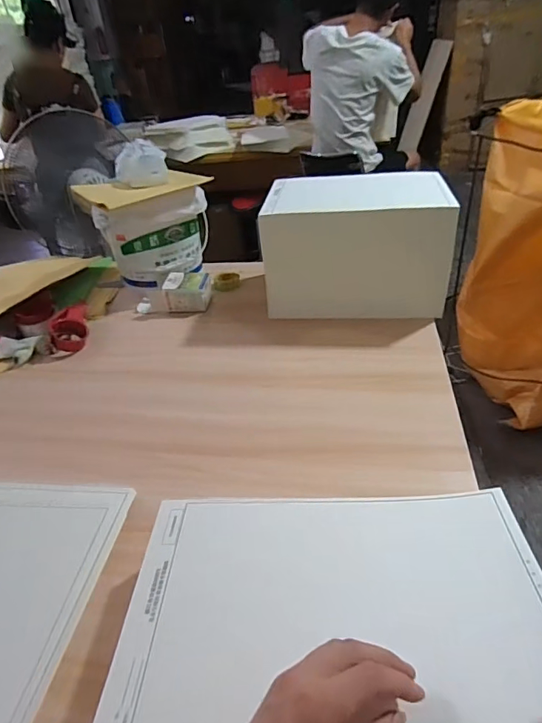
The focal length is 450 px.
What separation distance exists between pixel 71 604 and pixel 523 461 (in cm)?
148.9

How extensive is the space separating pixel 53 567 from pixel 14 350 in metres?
0.535

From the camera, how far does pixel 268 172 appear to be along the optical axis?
7.869ft

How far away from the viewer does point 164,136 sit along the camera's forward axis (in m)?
2.417

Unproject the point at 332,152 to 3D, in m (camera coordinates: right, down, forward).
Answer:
(0.281, -0.960, 2.093)

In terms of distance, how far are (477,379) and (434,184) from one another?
108.3 centimetres

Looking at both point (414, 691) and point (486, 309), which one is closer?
point (414, 691)

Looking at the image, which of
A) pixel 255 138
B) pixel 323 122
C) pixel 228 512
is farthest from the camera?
pixel 255 138

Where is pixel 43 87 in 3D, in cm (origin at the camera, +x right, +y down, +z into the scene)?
(-101.0, -121.4, 201.6)

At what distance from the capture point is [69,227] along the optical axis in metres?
2.158

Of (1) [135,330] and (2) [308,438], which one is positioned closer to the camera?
(2) [308,438]

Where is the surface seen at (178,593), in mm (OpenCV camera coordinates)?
(-90, 225, 441)

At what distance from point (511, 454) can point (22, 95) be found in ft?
8.129

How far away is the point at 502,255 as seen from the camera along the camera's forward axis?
1.571 metres

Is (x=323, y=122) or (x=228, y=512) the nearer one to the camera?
(x=228, y=512)

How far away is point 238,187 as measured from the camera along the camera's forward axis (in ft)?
8.085

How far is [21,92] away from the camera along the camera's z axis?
2.017 m

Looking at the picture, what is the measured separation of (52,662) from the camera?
46.9cm

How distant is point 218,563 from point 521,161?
156.1 centimetres

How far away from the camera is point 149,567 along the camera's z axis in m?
0.454

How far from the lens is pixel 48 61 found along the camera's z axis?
199.1 cm

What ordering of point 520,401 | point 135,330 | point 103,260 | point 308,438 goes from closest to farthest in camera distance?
point 308,438
point 135,330
point 103,260
point 520,401

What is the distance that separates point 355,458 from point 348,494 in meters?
0.066
